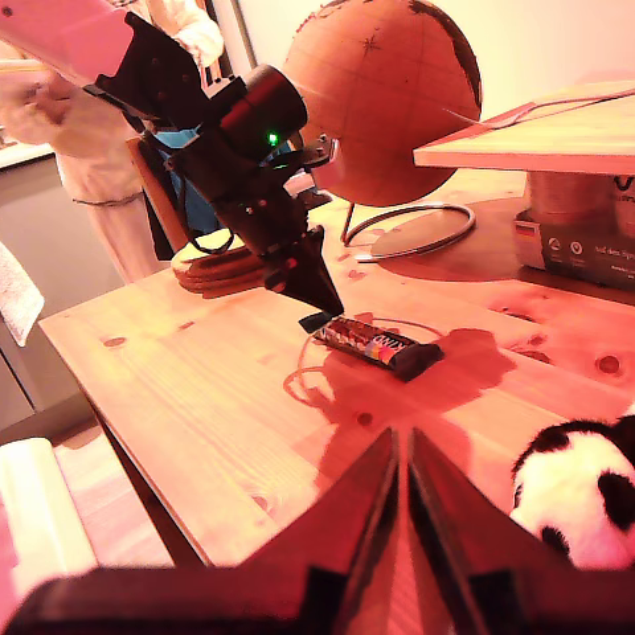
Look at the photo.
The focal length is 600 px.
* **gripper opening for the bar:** 34 mm
